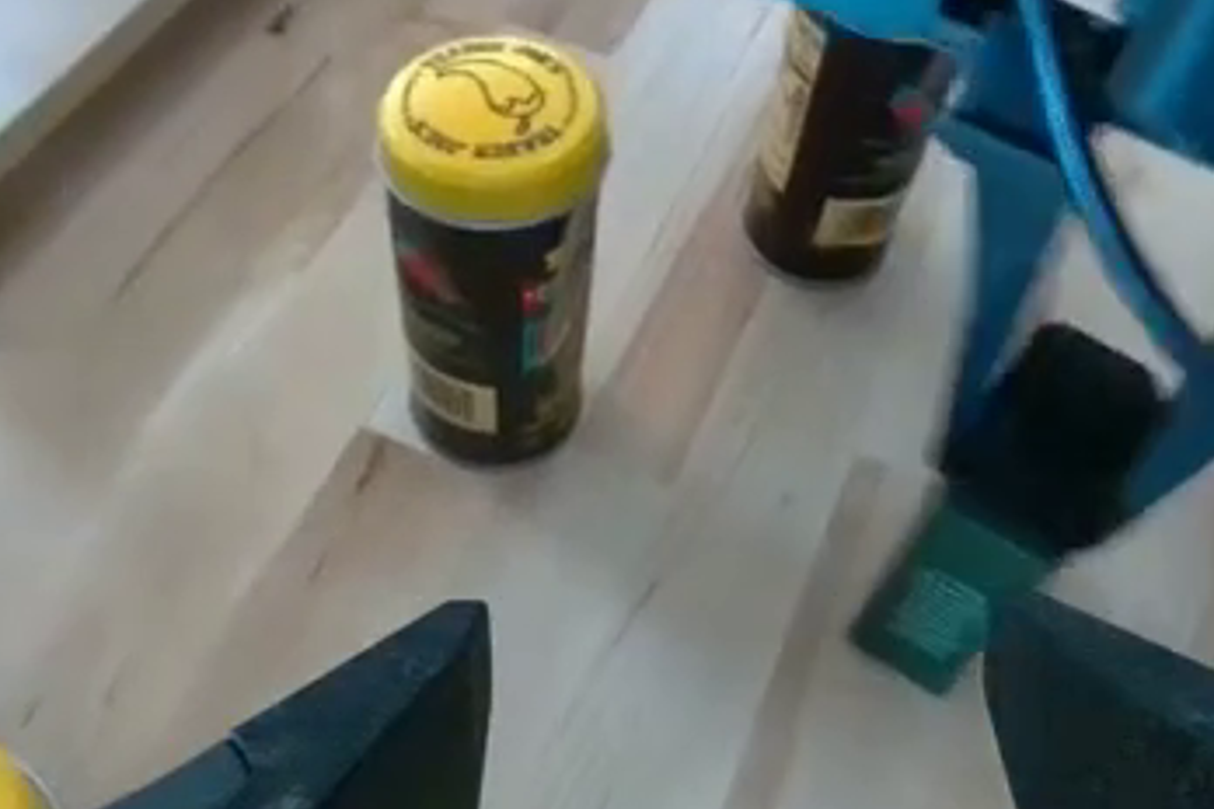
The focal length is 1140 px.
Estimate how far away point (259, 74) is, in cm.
39.6
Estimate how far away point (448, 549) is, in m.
0.303
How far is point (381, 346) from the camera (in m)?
0.337
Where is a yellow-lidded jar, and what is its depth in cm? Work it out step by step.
Pixel: (493, 106)
Endpoints: (397, 261), (594, 236)
Apparent size = √((594 − 397)² + (261 − 236)²) = 199 px
True size ≈ 4.4 cm
Distance = focal length × true size / apparent size = 1140 × 4.4 / 199 = 25.2 cm
